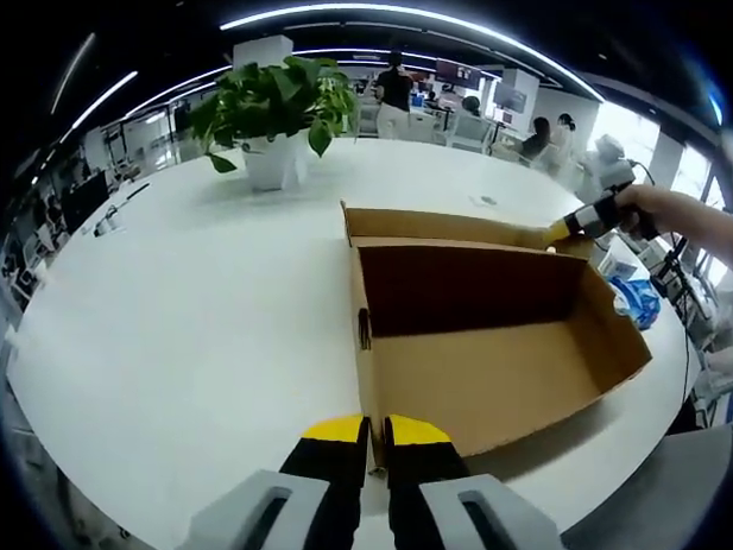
Operator: For this image, determine the depth of the white table seen at 188,311. Report lengths in centimeters. Return JSON.
Robot: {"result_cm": 24.9}
Operator: For this image, determine the depth of the open shoe box seen at 485,347. Report lengths in centimeters. Return JSON.
Robot: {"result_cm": 21.7}
Operator: For this image, determine the depth of pixel 418,289. Report lengths in centimeters. Return JSON.
Robot: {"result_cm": 21.5}
